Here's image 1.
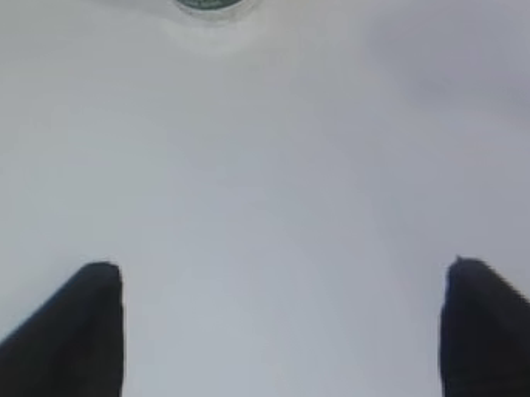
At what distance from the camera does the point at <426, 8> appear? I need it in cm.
The depth is 40.4 centimetres.
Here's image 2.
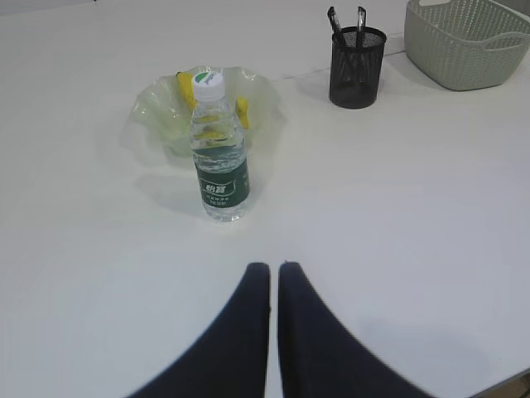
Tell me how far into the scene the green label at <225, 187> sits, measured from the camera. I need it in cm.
Roughly 45.3 centimetres from the viewpoint.
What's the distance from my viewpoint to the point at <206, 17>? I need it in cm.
Maybe 99.5 centimetres.
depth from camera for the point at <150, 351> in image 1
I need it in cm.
The camera is 39.5 centimetres from the point at <150, 351> in image 1.
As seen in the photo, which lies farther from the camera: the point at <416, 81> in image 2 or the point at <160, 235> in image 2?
the point at <416, 81> in image 2
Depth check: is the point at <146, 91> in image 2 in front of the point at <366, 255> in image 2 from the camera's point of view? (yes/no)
no
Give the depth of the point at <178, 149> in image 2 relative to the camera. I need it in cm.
Around 57.9 centimetres.
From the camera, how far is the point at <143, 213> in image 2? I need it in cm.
The camera is 51.1 centimetres from the point at <143, 213> in image 2.
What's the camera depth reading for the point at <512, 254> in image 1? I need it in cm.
I'd estimate 37.7 centimetres.
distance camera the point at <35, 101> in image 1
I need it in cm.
It's 42.8 centimetres away.
